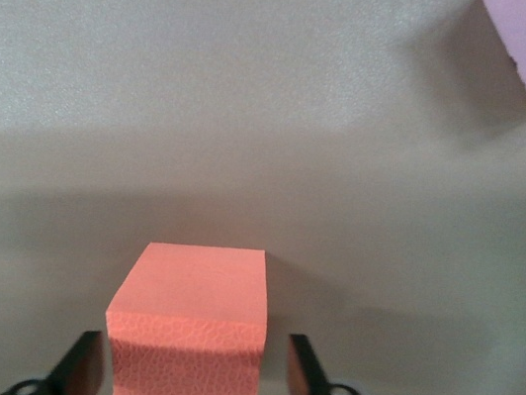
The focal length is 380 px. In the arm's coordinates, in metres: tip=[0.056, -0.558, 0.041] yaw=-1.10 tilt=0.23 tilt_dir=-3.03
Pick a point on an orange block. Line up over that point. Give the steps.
Orange block: pixel (189, 344)
Spot straight below the gripper: (195, 359)
Gap right in the image ~ 0.002 m
Gap up in the image ~ 0.021 m
Image right, in the arm's axes = (cos(yaw), sin(yaw)) = (cos(-1.10), sin(-1.10)) = (0.454, -0.891)
Image up, in the arm's axes = (-sin(yaw), cos(yaw)) = (0.891, 0.454)
Move = gap right * image right + gap up * image up = 0.002 * (0.454, -0.891) + 0.021 * (0.891, 0.454) = (0.020, 0.008) m
New position = tip + move = (0.056, -0.558) + (0.020, 0.008) = (0.076, -0.550) m
Length of the move = sqrt(0.020**2 + 0.008**2) = 0.022 m
Lined up before moving (within 0.02 m)? 0.022 >= 0.02, so no
